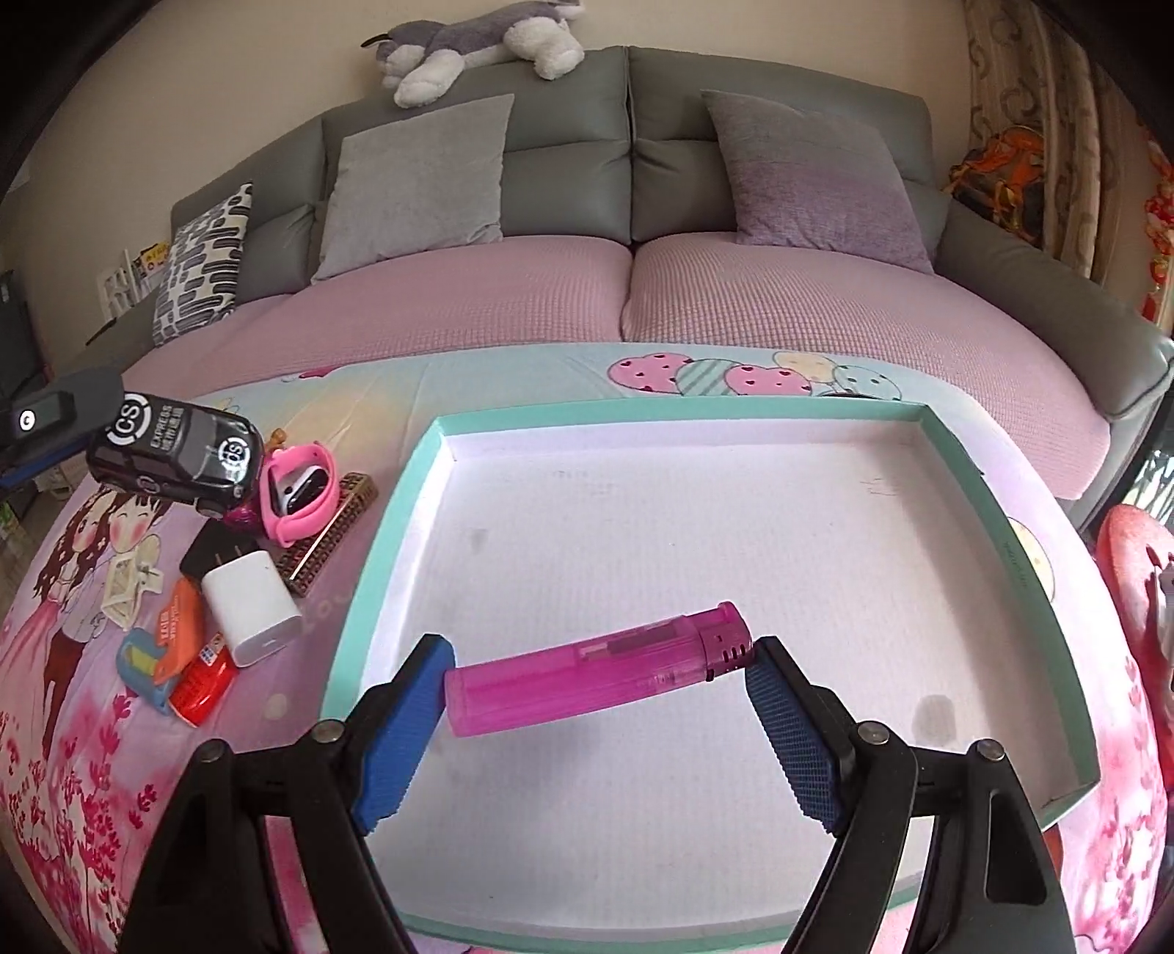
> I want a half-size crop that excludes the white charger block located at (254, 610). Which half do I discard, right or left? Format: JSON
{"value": "left"}
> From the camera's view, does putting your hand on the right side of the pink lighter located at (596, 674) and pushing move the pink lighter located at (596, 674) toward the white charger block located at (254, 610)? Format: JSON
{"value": "yes"}
